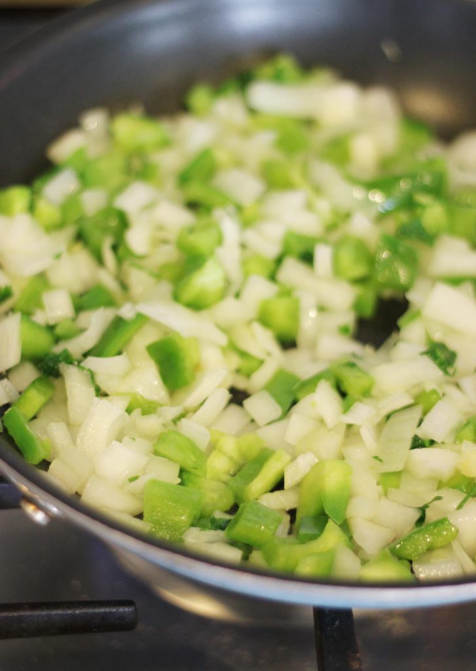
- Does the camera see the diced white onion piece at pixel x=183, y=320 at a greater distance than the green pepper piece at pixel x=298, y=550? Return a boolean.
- true
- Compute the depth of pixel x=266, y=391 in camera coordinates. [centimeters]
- Depth: 31.6 centimeters.
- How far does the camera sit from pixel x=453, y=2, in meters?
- Around 0.379 meters.
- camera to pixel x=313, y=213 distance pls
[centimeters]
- Around 35.8 centimeters.
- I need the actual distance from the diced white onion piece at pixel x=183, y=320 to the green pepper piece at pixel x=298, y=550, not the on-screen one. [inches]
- 3.2 inches
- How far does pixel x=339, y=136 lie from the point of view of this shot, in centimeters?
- The camera is 38.8 centimeters from pixel x=339, y=136.
